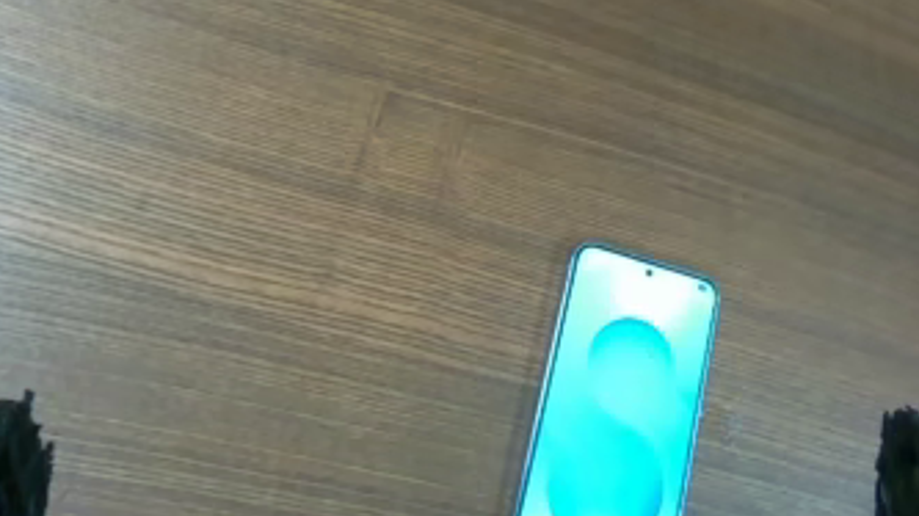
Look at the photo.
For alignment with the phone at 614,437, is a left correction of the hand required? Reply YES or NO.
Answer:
NO
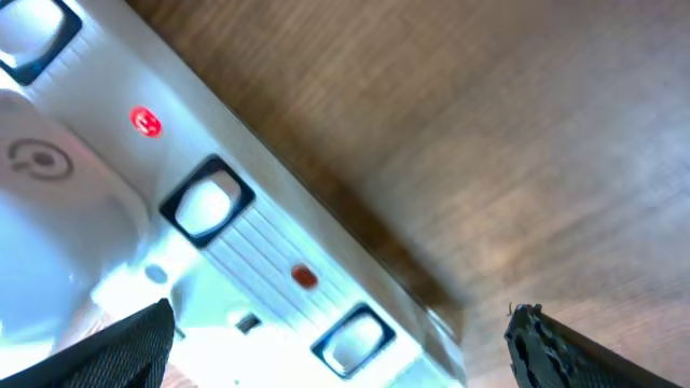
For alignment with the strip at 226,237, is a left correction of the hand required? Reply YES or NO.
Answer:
YES
